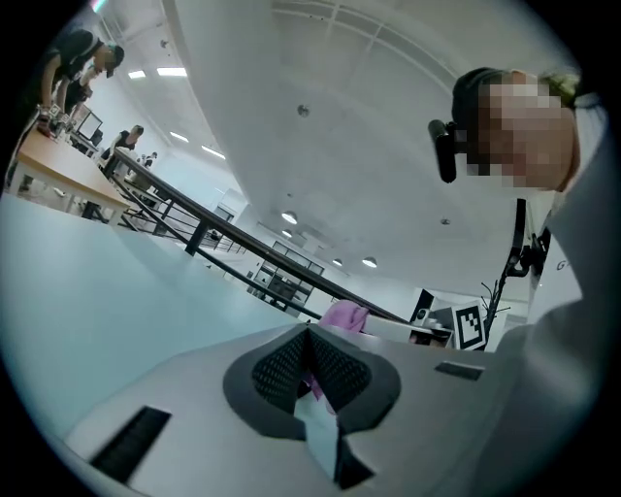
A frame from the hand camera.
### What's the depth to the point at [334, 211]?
464 centimeters

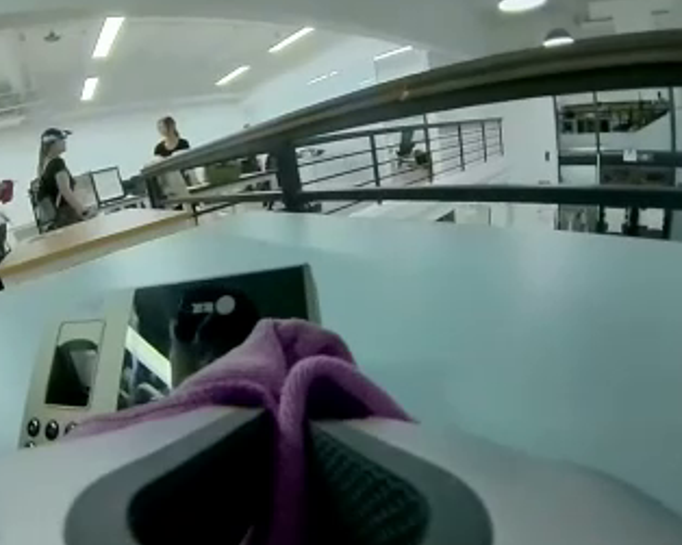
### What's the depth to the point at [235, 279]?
15 centimeters

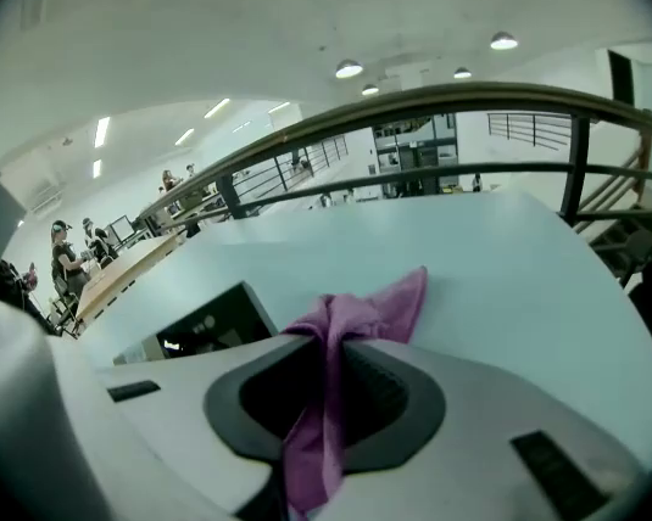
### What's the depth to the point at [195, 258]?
55 centimeters

